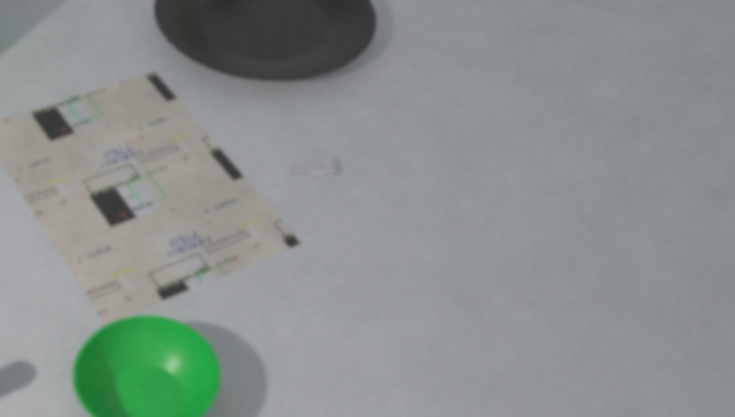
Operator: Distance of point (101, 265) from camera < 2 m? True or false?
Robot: True
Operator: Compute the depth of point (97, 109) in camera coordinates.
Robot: Approximately 1.23 m
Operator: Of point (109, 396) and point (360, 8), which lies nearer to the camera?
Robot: Point (109, 396)
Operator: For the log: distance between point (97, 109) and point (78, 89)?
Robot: Approximately 0.04 m
